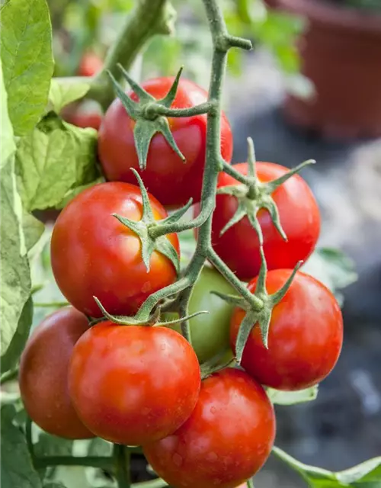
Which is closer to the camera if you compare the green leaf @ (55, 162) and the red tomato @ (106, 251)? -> The red tomato
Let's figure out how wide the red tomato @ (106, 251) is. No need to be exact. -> ~6 centimeters
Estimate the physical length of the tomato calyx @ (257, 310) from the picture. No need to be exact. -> ~6 centimeters
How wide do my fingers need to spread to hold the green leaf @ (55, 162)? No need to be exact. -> ~5 centimeters
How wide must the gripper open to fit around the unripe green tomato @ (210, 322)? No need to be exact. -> ~5 centimeters
